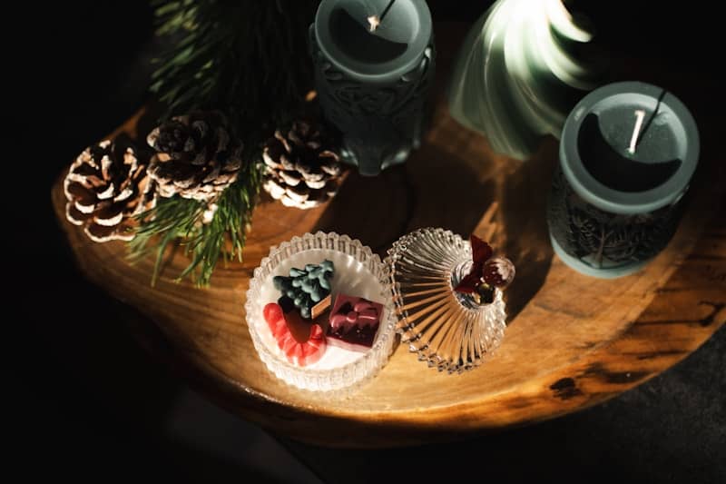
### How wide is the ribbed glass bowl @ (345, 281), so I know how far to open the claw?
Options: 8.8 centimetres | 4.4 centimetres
8.8 centimetres

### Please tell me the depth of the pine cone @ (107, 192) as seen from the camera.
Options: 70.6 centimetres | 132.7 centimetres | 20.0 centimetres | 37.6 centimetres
70.6 centimetres

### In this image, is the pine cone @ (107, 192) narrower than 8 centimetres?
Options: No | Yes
Yes

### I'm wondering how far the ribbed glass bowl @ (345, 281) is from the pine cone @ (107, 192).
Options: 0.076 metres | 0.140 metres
0.140 metres

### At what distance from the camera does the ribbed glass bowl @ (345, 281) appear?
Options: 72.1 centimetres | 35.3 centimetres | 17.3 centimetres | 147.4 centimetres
72.1 centimetres

